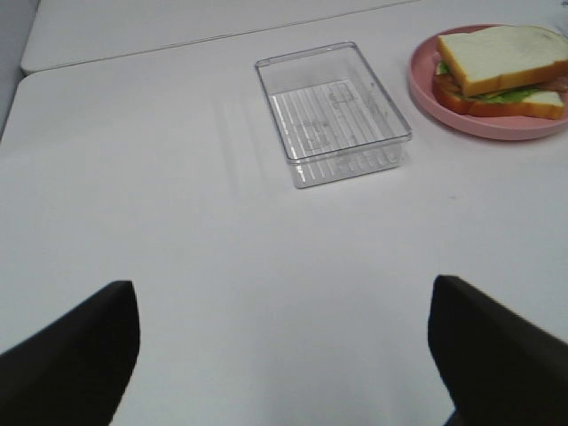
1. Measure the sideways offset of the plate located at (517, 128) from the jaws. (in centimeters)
25.7 centimeters right, roughly.
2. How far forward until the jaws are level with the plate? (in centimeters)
I'd say 36.2 centimeters.
